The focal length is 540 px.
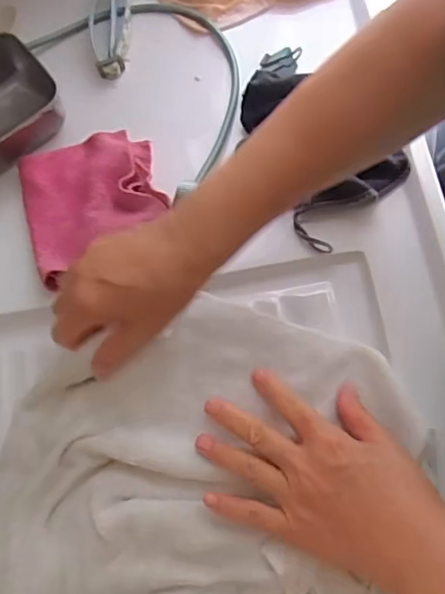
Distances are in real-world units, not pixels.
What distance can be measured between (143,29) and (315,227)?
434 millimetres

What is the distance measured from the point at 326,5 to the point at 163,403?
0.416 meters

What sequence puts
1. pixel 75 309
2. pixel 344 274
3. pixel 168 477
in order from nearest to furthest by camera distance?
pixel 75 309 → pixel 168 477 → pixel 344 274

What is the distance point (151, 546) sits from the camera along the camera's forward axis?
1.286 ft

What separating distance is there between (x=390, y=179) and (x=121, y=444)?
1.001ft

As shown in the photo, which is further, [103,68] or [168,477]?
[103,68]

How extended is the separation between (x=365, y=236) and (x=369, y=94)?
152mm

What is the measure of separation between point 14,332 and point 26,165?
149mm

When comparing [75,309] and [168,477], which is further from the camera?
[168,477]

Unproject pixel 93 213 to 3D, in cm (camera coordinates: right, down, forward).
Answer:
(-11.0, -7.1, 46.8)

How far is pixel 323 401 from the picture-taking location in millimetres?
407

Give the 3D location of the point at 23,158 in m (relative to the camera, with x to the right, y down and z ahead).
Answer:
(-0.178, -0.123, 0.489)

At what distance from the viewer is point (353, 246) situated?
0.452 meters

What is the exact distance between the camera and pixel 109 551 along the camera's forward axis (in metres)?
0.392

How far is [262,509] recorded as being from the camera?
36.7cm

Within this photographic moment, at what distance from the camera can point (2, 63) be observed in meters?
0.516

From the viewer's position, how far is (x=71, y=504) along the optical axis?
40.5cm

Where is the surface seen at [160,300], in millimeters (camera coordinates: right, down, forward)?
(-41, 2, 363)

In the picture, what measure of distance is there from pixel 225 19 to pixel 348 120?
0.903 ft

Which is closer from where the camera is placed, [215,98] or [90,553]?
[90,553]

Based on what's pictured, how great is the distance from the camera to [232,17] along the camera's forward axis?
536 mm

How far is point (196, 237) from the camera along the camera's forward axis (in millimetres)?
353

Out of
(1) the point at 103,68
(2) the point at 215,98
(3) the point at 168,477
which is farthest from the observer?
(2) the point at 215,98
